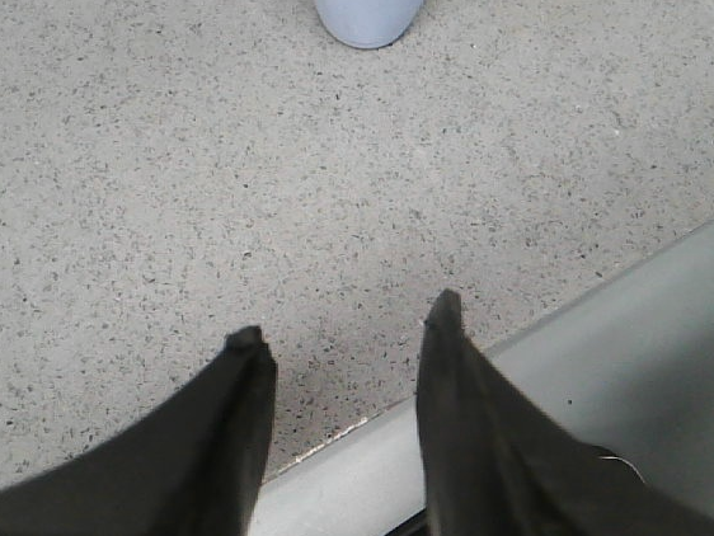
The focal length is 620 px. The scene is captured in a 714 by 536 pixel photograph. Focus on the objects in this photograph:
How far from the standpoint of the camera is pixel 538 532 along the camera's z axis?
0.238ft

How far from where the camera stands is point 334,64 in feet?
1.139

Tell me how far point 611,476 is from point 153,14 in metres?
0.356

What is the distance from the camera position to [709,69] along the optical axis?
35.9cm

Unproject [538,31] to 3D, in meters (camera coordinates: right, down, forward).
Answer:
(0.107, -0.140, 0.361)

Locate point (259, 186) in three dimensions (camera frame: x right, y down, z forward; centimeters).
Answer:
(-5.1, -4.3, 32.3)

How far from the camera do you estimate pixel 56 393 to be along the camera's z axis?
288 mm

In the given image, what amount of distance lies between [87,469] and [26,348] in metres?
0.252

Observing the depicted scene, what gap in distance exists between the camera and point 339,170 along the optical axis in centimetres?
32.8

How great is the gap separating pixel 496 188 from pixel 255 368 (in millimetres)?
247

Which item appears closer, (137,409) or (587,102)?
(137,409)

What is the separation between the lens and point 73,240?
1.015 feet

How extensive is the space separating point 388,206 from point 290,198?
51mm

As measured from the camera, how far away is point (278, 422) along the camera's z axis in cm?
28.9

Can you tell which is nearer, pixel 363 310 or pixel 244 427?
pixel 244 427

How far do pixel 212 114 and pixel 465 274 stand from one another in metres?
0.160

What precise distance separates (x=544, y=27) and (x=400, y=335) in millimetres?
205

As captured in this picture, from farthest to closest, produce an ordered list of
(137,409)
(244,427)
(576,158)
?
(576,158), (137,409), (244,427)

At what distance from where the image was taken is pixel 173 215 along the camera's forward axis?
0.316 meters

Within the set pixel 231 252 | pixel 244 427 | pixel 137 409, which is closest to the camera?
pixel 244 427

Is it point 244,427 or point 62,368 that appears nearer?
point 244,427

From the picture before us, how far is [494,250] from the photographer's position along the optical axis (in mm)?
318

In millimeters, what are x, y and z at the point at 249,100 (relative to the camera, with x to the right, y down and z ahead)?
(-59, -92, 338)
